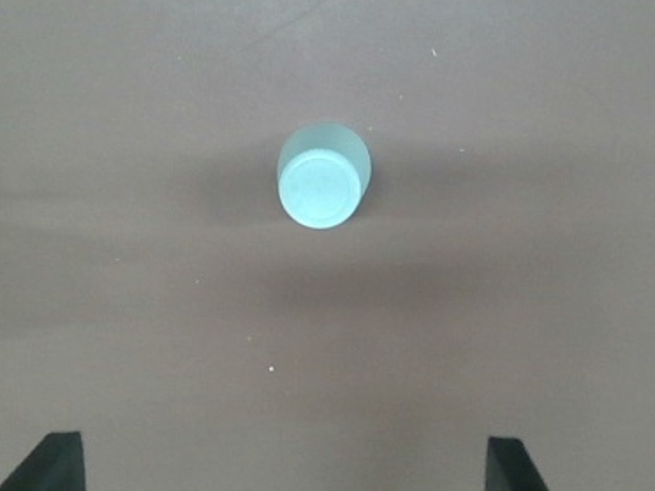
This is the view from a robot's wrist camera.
to point at the mint cup at (323, 176) how must the gripper move in left right and up down Right by 0.2 inches, then up by 1.7 inches
how far in front of the tool tip is the mint cup at (323, 176), along the approach 12.1 inches
